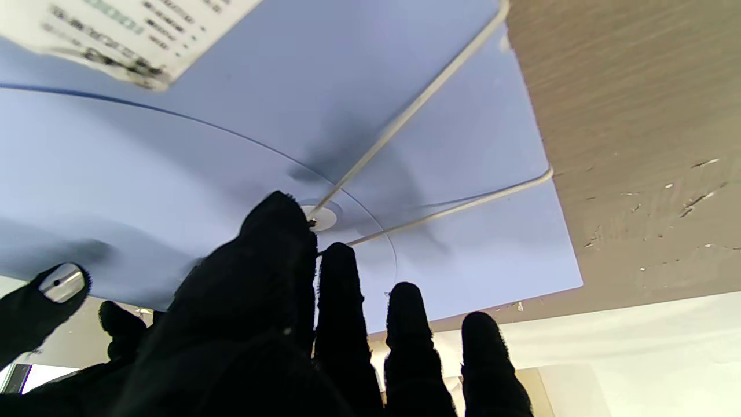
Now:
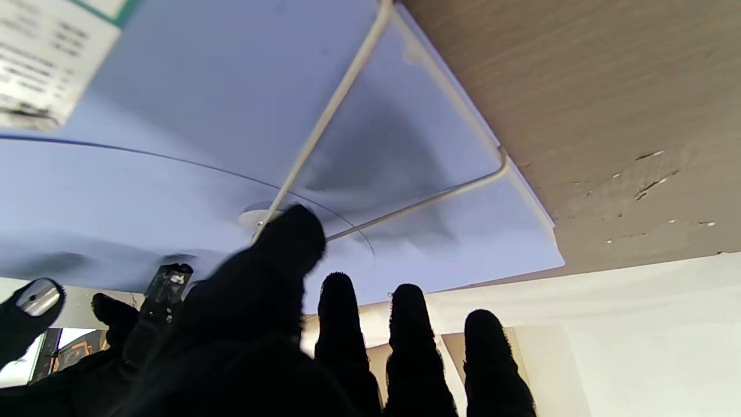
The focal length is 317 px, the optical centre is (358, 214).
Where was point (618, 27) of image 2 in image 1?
[707, 17]
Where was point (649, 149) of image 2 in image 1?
[706, 155]
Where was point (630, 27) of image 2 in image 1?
[717, 17]
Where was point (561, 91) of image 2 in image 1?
[641, 83]
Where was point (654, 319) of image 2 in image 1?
[687, 358]
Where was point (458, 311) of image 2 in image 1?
hidden
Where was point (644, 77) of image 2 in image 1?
[719, 72]
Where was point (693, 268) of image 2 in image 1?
[720, 304]
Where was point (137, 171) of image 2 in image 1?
[215, 147]
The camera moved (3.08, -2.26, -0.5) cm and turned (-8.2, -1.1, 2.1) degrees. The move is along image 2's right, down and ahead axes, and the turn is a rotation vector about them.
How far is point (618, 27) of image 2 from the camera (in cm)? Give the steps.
Same point in image 1: (707, 17)
Lens distortion: too large to triangulate
Estimated depth ~ 8.1 cm
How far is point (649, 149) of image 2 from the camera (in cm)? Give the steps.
Same point in image 1: (706, 155)
Lens distortion: too large to triangulate
Estimated depth ~ 13.4 cm
